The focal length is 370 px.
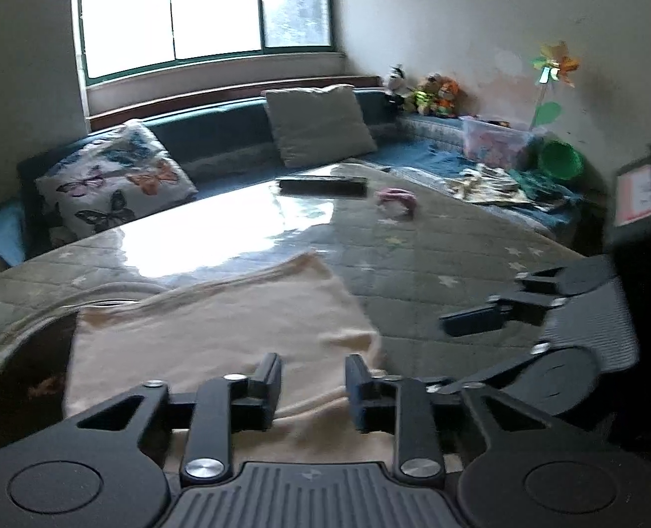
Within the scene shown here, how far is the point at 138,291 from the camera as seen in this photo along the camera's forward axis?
1.311ft

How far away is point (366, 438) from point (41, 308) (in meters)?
0.42

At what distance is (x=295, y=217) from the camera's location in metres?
0.56

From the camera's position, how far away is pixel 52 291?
40.4 cm

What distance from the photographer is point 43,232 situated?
1303 millimetres

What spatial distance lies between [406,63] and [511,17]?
929 mm

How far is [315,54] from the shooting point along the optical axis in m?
2.70

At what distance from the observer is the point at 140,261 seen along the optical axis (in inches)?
18.20

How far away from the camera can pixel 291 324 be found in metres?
0.33

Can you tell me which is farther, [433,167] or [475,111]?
[475,111]

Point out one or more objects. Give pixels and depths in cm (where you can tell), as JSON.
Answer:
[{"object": "dark round inset", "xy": [30, 378], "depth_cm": 27.2}, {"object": "blue sofa", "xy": [222, 137], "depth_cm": 185.8}, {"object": "pinwheel", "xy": [555, 65], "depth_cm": 134.7}, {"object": "plain grey cushion", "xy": [319, 125], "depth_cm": 199.9}, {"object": "window", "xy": [207, 3]}]

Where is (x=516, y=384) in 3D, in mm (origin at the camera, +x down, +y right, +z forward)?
(52, 84, 141)

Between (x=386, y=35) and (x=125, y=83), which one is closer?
(x=125, y=83)

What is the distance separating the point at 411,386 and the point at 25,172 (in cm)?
198.5

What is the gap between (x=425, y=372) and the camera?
11.13 inches

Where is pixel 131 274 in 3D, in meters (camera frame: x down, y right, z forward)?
(0.013, -0.251, 0.434)

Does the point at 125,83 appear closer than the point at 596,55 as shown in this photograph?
No

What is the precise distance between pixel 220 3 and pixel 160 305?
2.81 metres
